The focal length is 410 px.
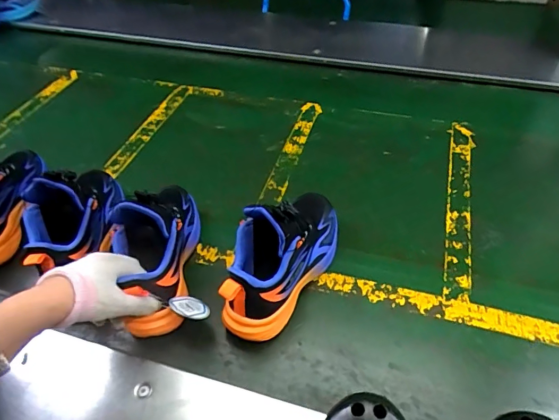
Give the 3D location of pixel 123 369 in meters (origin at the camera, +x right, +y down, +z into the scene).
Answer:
(-0.179, 0.184, 0.480)

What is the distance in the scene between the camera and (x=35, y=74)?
3.686ft

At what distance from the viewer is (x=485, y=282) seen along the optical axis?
1.860ft

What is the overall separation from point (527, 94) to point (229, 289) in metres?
0.864

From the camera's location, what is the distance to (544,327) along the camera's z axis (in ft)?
1.694

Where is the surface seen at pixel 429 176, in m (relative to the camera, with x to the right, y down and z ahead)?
(0.259, -0.058, 0.715)

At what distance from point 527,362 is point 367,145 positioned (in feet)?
1.495

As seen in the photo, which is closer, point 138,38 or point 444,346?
point 444,346

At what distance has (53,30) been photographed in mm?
1261

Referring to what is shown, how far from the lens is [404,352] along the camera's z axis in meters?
0.501

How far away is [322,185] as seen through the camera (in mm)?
726

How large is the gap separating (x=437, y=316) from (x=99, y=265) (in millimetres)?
412

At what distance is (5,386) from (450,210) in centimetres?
64.7

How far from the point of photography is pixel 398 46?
1.206 m

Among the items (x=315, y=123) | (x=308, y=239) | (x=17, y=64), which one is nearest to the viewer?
(x=308, y=239)

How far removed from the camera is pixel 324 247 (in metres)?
0.572

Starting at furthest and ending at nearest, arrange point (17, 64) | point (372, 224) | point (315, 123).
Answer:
point (17, 64) > point (315, 123) > point (372, 224)

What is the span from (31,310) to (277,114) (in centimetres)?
61.5

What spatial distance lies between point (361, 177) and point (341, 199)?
0.193 feet

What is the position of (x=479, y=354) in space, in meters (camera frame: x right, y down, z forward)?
(0.240, 0.172, 0.493)

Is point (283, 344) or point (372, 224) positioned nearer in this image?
point (283, 344)

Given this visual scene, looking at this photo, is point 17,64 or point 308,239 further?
point 17,64

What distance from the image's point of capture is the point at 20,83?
3.809 feet
